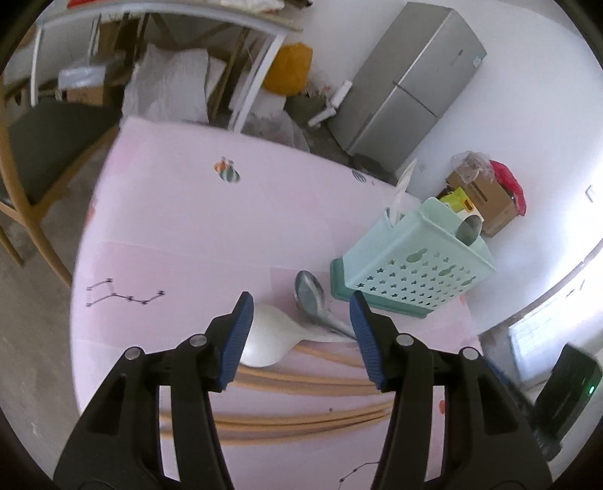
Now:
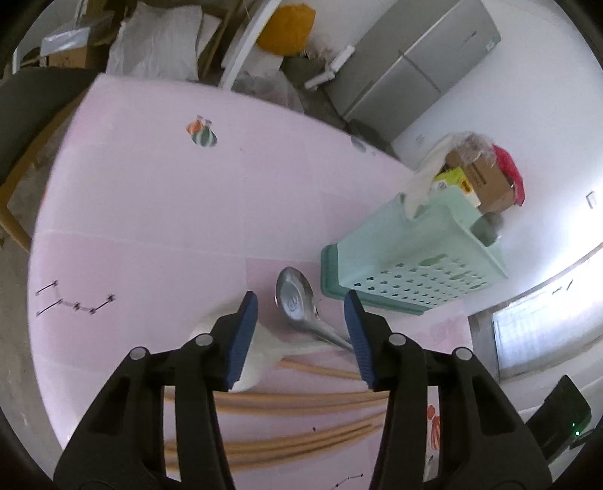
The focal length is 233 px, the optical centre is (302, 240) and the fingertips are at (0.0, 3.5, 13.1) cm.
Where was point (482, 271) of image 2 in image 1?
[467, 266]
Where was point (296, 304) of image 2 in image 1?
[311, 299]
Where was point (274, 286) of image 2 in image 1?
[293, 286]
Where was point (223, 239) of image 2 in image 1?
[251, 253]
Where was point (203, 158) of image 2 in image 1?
[229, 190]
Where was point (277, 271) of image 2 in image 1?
[294, 275]
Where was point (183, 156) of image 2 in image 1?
[212, 189]
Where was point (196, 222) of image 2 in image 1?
[228, 240]
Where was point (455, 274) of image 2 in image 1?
[441, 269]
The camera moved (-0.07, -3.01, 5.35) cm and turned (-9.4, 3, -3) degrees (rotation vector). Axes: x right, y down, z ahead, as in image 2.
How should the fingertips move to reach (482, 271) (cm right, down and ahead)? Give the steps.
In image 1: (467, 266)
Lens distortion: significant, but it mostly cancels in the depth
With the camera's turn undone = (467, 266) rotated by (9.4, -3, 3) degrees = (448, 235)
Shift in y = 235 - 271 = -36 px
Pixels from centre = 235 - 240 = -5 px
Depth = (focal length · move down - pixels from centre · move ahead) / shift = (233 · (-3.01) - (-5) · 5.35) / (-36) = (-701.33 - (-26.75)) / (-36) = -674.58 / (-36) = 18.7 cm
Right of the camera ≈ 18.7 cm
Down from the camera ≈ 3.3 cm
From the fingertips = (right, down, depth) - fingertips = (18.7, 3.3, 18.7) - (0.0, 3.5, 13.1) = (18.7, -0.2, 5.6) cm
Between the fingers? no
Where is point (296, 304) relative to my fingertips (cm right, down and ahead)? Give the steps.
In image 1: (311, 299)
Lens distortion: small
With the camera's turn undone = (311, 299) rotated by (9.4, -3, 3) degrees = (297, 260)
Shift in y = 260 - 304 = -44 px
Pixels from centre = 260 - 240 = 20 px
Depth = (focal length · move down - pixels from centre · move ahead) / shift = (233 · (-3.01) - 20 · 5.35) / (-44) = (-701.33 - 107) / (-44) = -808.33 / (-44) = 18.4 cm
Right of the camera = (x - centre x) · depth / focal length = (296 - 302) · 18.4 / 233 = -0.5 cm
Down from the camera = (y - centre y) · depth / focal length = (304 - 240) · 18.4 / 233 = 5.1 cm
From the fingertips = (right, down, depth) - fingertips = (-0.5, 5.1, 18.4) - (0.0, 3.5, 13.1) = (-0.5, 1.6, 5.3) cm
Between the fingers? no
